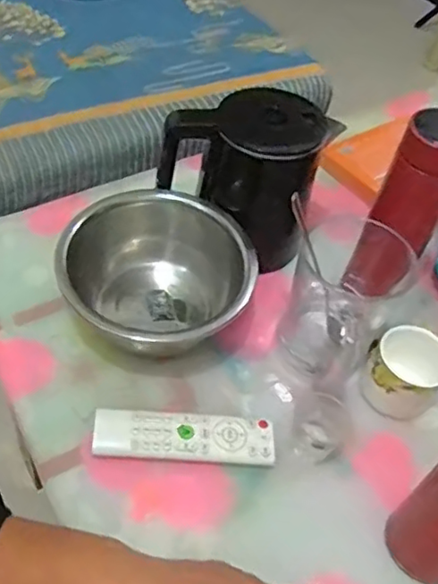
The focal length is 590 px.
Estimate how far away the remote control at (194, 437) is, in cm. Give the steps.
Edge pixels: (93, 432), (274, 442)
Physical span across the view ~ 16.6 cm
Apparent span = sqrt((274 - 93)**2 + (442 - 432)**2) = 181 px
Depth = focal length * physical span / apparent span = 590 * 16.6 / 181 = 54.1 cm
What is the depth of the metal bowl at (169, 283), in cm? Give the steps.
Edge pixels: (54, 271), (258, 271)
Physical span across the view ~ 21.1 cm
Apparent span = 258 - 54 = 204 px
Depth = focal length * physical span / apparent span = 590 * 21.1 / 204 = 61.0 cm
